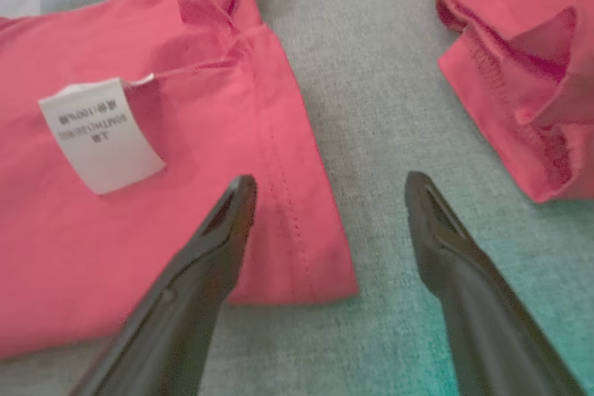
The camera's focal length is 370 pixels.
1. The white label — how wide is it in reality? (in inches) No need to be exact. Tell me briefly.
Around 1 in across.
